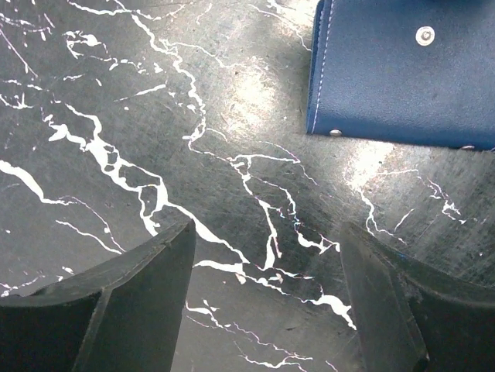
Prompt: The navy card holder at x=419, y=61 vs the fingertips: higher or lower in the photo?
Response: Higher

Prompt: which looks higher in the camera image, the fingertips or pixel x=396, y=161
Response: Pixel x=396, y=161

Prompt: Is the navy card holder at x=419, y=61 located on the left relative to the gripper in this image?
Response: No

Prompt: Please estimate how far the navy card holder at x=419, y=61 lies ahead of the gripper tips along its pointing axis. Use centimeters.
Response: 7.4

